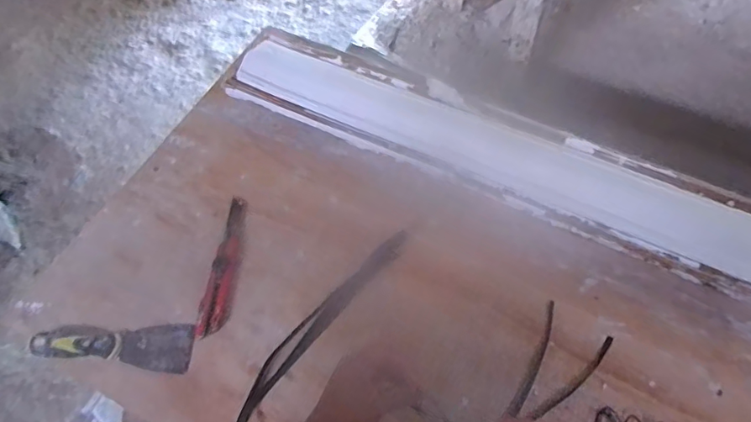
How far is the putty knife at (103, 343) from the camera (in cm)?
61.6
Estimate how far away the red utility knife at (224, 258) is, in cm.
66.2
